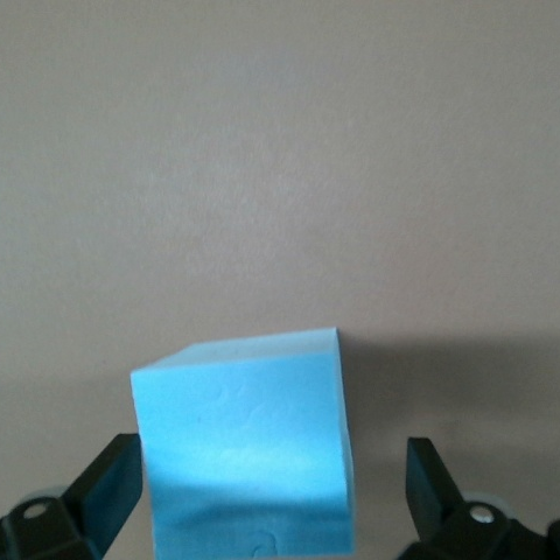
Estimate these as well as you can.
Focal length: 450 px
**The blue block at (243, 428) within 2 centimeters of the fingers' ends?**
no

